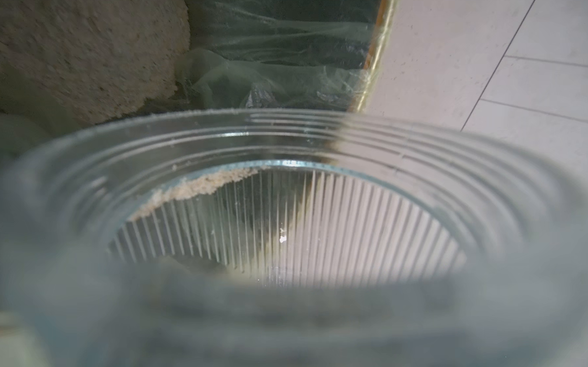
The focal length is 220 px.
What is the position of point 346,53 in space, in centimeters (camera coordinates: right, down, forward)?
(3.4, -7.9, 15.3)

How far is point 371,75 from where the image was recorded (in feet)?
0.51

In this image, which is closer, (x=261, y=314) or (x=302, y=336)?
(x=261, y=314)

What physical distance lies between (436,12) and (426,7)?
0.01m

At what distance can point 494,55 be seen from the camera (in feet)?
0.82

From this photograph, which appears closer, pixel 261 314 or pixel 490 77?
pixel 261 314

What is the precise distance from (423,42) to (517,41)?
0.08 meters

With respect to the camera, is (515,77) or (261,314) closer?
(261,314)

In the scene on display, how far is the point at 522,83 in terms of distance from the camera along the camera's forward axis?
0.832ft

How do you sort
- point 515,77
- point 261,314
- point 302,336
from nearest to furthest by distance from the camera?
point 261,314 < point 302,336 < point 515,77

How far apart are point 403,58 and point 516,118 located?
13.7 cm

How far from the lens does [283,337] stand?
0.11 metres

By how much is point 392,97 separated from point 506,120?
0.12 m

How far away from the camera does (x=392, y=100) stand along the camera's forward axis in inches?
12.48

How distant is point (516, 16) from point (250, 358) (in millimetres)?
346

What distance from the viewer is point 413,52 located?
0.928 feet

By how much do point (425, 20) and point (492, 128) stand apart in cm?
14.0

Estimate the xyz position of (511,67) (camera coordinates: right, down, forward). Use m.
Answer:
(0.221, -0.110, 0.251)

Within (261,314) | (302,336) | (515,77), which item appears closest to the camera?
(261,314)

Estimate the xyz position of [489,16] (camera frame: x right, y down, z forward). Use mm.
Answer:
(189, -151, 241)

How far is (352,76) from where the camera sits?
156mm

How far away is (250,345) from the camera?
9.7 cm

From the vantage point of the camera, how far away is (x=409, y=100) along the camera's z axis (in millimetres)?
306
